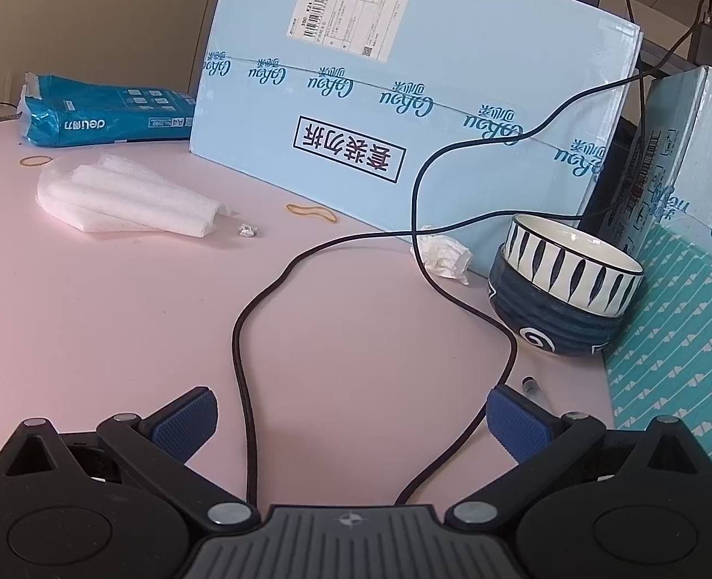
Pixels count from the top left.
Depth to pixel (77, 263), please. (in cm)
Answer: around 21.8 centimeters
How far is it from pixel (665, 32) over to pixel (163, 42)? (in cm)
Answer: around 394.8 centimeters
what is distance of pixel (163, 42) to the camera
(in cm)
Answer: around 161.3 centimeters
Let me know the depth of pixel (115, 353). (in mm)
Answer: around 169 millimeters
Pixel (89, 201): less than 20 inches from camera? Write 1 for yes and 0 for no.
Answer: 1
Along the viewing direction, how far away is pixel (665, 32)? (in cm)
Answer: around 242.1 centimeters
